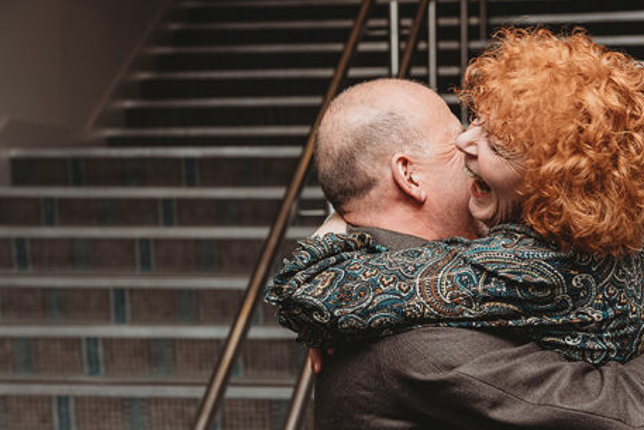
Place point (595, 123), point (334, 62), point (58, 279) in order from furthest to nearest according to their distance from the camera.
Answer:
point (334, 62) → point (58, 279) → point (595, 123)

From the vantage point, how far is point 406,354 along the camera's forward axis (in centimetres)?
109

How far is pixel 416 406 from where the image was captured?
3.63 ft

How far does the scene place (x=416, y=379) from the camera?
1.08 m

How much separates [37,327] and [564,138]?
11.1 feet

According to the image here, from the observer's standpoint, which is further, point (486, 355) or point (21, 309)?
point (21, 309)

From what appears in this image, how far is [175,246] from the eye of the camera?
180 inches

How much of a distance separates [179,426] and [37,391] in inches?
18.3

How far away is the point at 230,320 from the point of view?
4.24m

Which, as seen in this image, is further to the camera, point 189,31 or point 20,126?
point 189,31

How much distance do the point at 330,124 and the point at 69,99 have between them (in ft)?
15.0

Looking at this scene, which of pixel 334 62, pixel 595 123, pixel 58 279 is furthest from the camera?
pixel 334 62

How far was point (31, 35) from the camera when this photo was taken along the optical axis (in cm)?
527

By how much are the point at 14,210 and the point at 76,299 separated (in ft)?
2.28

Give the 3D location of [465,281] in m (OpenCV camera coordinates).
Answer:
(0.12, 0.06, 1.08)

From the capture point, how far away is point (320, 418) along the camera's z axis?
1.21 meters

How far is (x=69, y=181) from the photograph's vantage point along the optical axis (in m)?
5.12

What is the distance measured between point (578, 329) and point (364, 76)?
4.59 metres

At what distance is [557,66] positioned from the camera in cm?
107

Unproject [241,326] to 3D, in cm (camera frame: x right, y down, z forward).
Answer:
(-16, 23, 259)

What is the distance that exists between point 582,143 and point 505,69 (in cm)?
11

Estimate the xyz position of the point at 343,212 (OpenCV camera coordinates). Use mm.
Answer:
(21, -3, 1227)

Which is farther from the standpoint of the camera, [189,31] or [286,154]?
[189,31]
